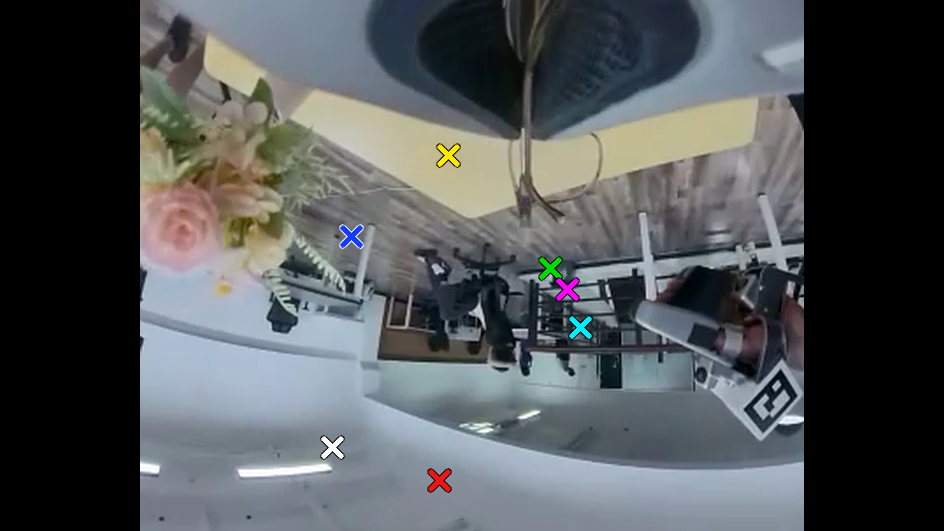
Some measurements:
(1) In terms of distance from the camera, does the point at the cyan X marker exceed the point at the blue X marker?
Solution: yes
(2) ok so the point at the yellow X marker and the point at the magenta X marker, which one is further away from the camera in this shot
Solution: point at the magenta X marker
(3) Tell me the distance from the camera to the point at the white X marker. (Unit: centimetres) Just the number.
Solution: 443
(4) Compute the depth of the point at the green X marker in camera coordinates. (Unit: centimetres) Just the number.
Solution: 321
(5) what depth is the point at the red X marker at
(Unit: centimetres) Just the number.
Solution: 333
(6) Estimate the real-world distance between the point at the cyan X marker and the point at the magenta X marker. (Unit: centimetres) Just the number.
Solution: 102
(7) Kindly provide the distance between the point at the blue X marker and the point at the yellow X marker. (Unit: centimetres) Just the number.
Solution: 291
